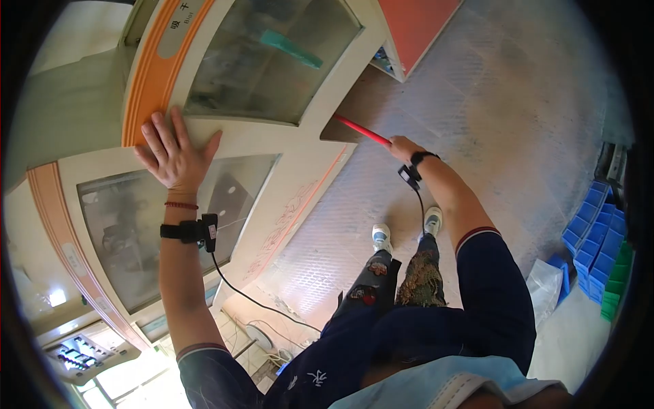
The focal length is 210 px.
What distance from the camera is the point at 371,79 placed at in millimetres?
1012

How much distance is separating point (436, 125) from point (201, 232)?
1.141 meters

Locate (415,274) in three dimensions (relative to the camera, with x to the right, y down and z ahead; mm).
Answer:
(317, 257, 619)

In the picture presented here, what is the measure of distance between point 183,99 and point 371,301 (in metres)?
0.651

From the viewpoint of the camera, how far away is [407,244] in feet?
3.825

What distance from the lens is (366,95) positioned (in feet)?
3.474

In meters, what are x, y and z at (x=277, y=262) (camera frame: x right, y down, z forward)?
(-0.363, 0.541, 1.661)

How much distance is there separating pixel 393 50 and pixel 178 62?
25.89 inches

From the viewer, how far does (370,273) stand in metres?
0.699

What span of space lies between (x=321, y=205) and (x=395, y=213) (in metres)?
0.483

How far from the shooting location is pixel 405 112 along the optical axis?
1.023 m

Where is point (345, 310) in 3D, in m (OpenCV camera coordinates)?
(0.070, 0.329, 0.543)

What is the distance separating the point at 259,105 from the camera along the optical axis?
44.8 centimetres

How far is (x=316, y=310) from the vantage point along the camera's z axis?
1647 millimetres

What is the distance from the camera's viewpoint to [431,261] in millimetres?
647

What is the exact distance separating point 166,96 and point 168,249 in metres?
0.224

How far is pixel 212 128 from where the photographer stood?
0.956 feet
